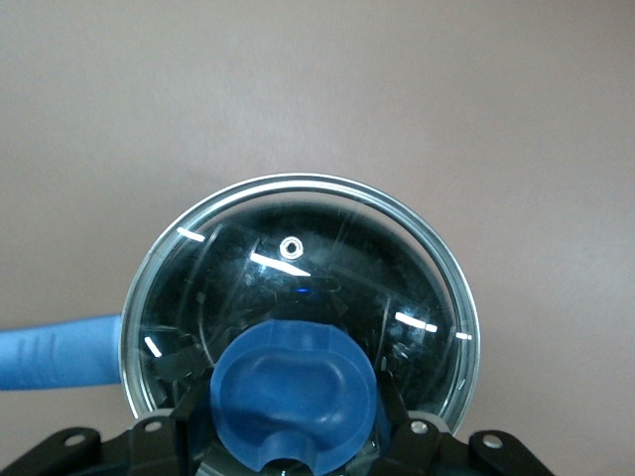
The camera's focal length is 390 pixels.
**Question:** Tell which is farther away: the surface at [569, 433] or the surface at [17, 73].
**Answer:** The surface at [569, 433].

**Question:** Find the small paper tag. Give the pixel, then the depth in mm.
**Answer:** Not in view.

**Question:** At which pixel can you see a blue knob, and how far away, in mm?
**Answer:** [294, 392], 137 millimeters

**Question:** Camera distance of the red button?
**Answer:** Not in this picture.

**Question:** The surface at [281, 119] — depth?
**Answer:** ~272 millimeters.

